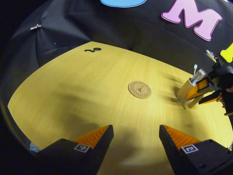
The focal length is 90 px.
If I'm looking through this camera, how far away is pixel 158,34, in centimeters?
Its depth is about 43.4 centimeters.
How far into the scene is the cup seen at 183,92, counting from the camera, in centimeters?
Roughly 30.7 centimeters.
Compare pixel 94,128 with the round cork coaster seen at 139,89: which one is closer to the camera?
It's pixel 94,128.
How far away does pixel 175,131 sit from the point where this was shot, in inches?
Somewhere near 4.0 inches.
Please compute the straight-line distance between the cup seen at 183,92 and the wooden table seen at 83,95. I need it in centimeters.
It comes to 37.5 centimeters.
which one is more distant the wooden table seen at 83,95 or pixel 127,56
Pixel 127,56 sits farther back.
